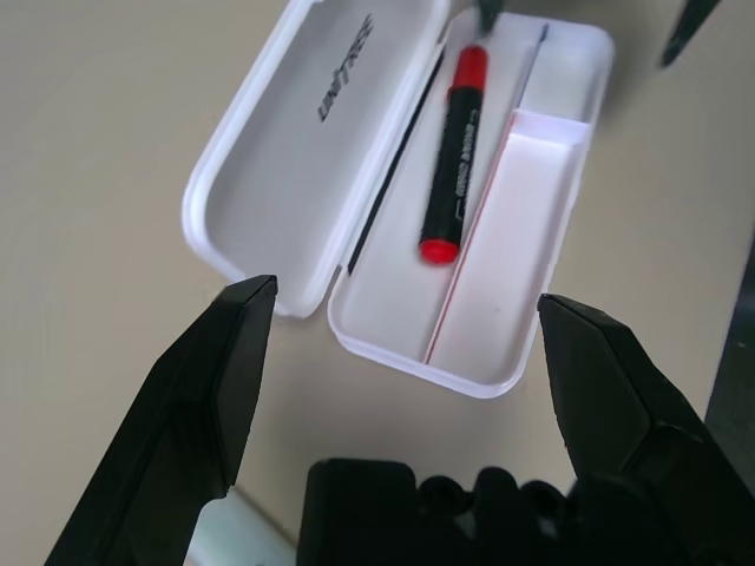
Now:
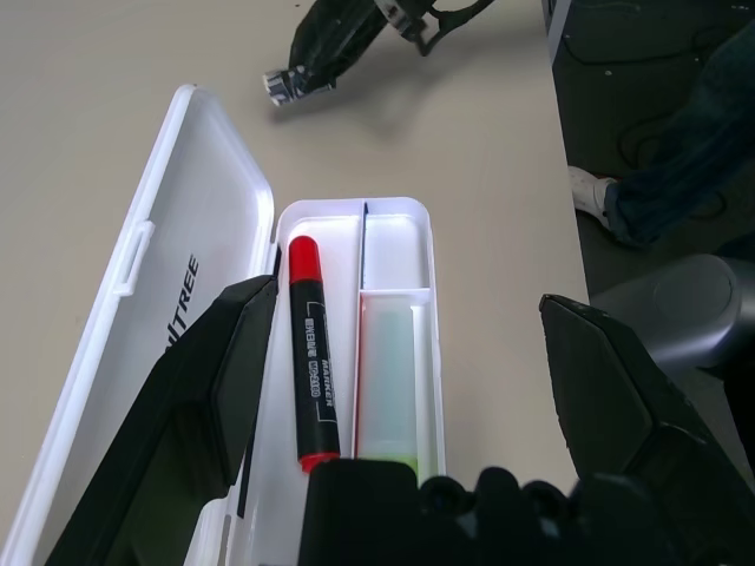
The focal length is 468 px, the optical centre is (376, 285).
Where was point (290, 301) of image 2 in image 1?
[448, 102]
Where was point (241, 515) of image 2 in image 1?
[349, 271]
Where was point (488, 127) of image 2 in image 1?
out of view
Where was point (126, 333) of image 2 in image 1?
[303, 54]
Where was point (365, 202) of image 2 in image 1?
[546, 24]
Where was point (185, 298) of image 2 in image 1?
[353, 55]
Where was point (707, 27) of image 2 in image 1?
out of view
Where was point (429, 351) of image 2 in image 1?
[568, 185]
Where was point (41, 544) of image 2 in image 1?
[215, 186]
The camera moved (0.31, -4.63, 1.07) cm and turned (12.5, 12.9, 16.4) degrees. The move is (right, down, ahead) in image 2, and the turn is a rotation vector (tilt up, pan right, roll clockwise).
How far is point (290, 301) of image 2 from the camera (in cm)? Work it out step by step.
Same point in image 1: (448, 102)
Lens distortion: small
Without the rotation = (448, 102) rotated by (-12.5, -12.9, -16.4) degrees = (305, 214)
Disparity in y = 214 − 301 = -87 px
Pixels from centre = 214 − 285 = -71 px
Depth = (focal length × move down − pixels from centre × move ahead) ÷ disparity = (468 × (-4.63) − (-71) × 1.07) ÷ (-87) = (-2166.84 − (-75.97)) ÷ (-87) = -2090.87 ÷ (-87) = 24.0 cm
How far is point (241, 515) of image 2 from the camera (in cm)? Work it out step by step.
Same point in image 1: (349, 271)
Lens distortion: small
Without the rotation = (349, 271) rotated by (-12.5, -12.9, -16.4) degrees = (252, 399)
Disparity in y = 399 − 515 = -116 px
Pixels from centre = 399 − 285 = 114 px
Depth = (focal length × move down − pixels from centre × move ahead) ÷ disparity = (468 × (-4.63) − 114 × 1.07) ÷ (-116) = (-2166.84 − 121.98) ÷ (-116) = -2288.82 ÷ (-116) = 19.7 cm
